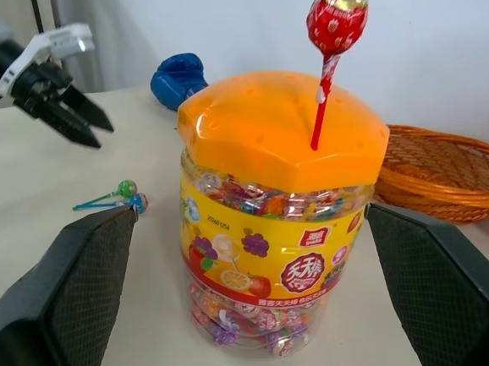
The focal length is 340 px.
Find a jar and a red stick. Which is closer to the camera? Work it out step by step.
Jar: at (278, 225), depth ≈ 19.5 cm
Red stick: at (335, 30), depth ≈ 15.3 cm
Comparison: 15.3 < 19.5
Answer: red stick
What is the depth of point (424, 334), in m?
0.072
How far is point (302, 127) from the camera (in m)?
0.173
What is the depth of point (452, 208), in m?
0.422
